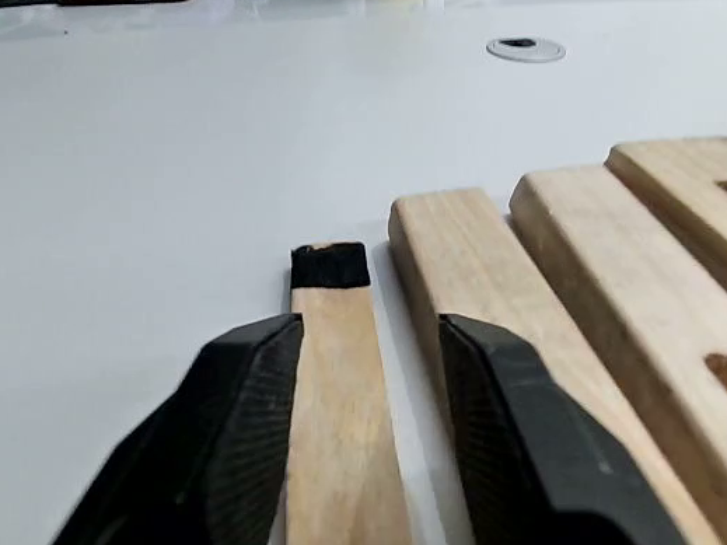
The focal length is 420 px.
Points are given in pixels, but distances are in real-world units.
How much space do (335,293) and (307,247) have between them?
0.026 meters

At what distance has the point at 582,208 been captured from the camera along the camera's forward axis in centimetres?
14.2

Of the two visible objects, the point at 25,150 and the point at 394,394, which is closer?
the point at 394,394

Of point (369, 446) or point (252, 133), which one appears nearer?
point (369, 446)

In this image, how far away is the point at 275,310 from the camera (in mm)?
142

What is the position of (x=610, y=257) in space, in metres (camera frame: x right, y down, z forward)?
(0.072, -0.004, 0.124)

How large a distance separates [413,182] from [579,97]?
0.144m

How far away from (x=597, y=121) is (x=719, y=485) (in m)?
0.216

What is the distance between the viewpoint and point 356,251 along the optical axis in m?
0.146

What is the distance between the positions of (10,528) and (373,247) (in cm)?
13.0

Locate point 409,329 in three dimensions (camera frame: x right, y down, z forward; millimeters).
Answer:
(15, 19, 137)

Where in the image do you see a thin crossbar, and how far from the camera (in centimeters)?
(336,392), 10.5 centimeters

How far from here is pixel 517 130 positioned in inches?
9.25

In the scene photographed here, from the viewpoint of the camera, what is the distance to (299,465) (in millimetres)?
92

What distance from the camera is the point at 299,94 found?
0.911 feet

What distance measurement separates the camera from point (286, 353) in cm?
8.8

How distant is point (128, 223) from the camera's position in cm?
17.9

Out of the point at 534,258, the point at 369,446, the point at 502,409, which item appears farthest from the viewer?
the point at 534,258
